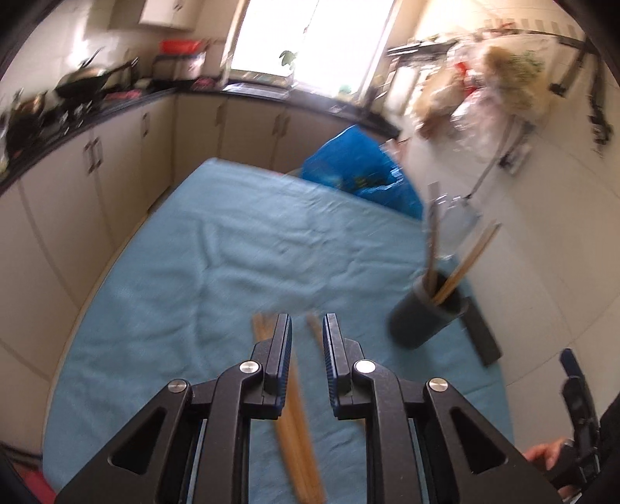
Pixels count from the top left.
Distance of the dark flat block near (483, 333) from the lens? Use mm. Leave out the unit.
375
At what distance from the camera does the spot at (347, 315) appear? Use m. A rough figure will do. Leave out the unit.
0.33
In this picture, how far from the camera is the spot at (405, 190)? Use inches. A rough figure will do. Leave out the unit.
27
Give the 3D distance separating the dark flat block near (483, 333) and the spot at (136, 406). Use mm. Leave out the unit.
577
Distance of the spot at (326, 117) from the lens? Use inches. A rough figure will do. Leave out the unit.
49
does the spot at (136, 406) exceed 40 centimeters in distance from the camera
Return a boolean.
False
